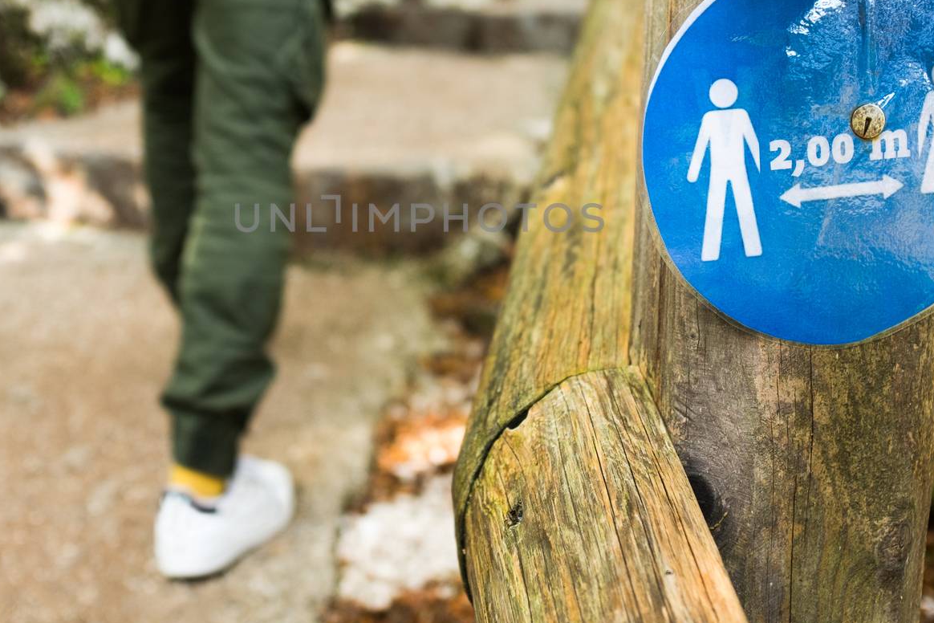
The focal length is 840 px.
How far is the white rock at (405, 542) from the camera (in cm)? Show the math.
Edges: (448, 474), (340, 598)
Physical size ≈ 35.0 cm
Apparent size = √((448 − 340)² + (598 − 474)²) = 164 px
Depth = focal length × physical size / apparent size = 840 × 35.0 / 164 = 179.3 cm
